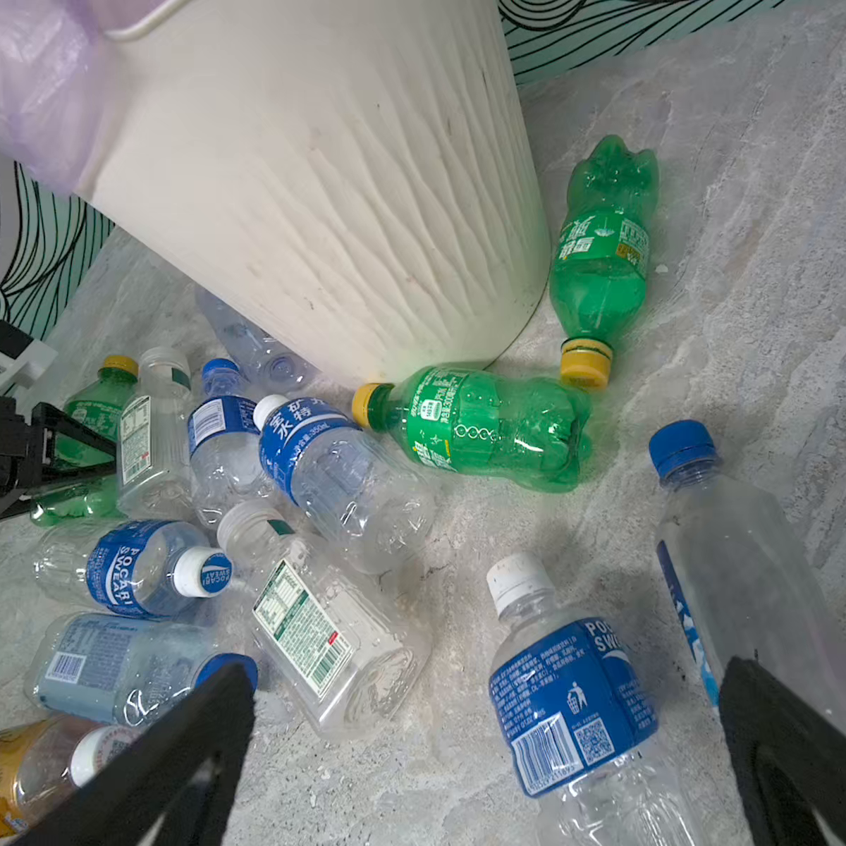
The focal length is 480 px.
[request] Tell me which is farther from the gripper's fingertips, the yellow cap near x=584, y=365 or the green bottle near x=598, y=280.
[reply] The green bottle
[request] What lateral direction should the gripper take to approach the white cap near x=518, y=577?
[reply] Right
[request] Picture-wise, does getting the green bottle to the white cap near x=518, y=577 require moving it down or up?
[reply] Down
